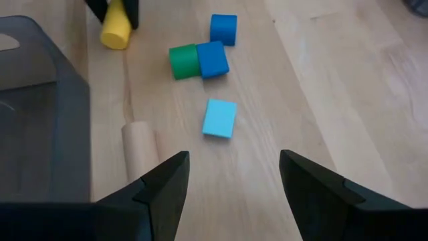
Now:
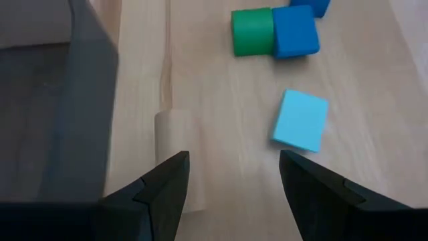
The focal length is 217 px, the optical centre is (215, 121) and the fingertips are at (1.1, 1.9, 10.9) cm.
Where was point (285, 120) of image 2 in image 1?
[209, 119]
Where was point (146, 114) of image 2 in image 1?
[115, 129]
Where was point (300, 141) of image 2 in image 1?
[220, 131]
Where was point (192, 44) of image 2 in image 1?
[144, 74]
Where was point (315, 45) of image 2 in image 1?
[225, 67]
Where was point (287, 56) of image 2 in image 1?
[209, 76]
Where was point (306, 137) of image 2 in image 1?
[223, 128]
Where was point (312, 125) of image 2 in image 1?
[226, 120]
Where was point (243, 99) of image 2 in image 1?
[183, 109]
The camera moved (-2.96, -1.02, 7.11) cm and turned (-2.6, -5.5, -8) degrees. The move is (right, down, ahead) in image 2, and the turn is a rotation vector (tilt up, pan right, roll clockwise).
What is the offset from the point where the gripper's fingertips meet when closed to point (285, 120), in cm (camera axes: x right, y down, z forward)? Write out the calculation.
Match in image 1: (209, 119)
Lens distortion: small
With the camera's turn undone = (209, 119) rotated by (2.6, 5.5, 8) degrees = (231, 110)
Disparity in x = 231 - 285 = -54 px
Pixels from centre = 231 - 215 = 16 px
Depth = (focal length * move right - pixels from centre * move ahead) / disparity = (217 * (-2.96) - 16 * 7.11) / (-54) = (-642.32 - 113.76) / (-54) = -756.08 / (-54) = 14.0 cm
Right of the camera = (x - centre x) * depth / focal length = (285 - 215) * 14.0 / 217 = 4.5 cm
Down from the camera = (y - centre y) * depth / focal length = (120 - 121) * 14.0 / 217 = -0.1 cm
From the fingertips = (right, down, depth) - fingertips = (4.5, -0.1, 14.0) - (1.1, 1.9, 10.9) = (3.4, -2.0, 3.1) cm
Between the fingers? no
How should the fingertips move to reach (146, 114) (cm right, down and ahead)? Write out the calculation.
Match in image 1: (115, 129)
Lens distortion: small
With the camera's turn undone = (115, 129) rotated by (2.6, 5.5, 8) degrees = (140, 107)
Disparity in y = 107 - 114 = -7 px, too small to triangulate
Depth ~ 16.7 cm
Right of the camera = (x - centre x) * depth / focal length = (146 - 215) * 16.7 / 217 = -5.3 cm
Down from the camera = (y - centre y) * depth / focal length = (114 - 121) * 16.7 / 217 = -0.5 cm
From the fingertips = (right, down, depth) - fingertips = (-5.3, -0.5, 16.7) - (1.1, 1.9, 10.9) = (-6.4, -2.4, 5.8) cm
Between the fingers? no
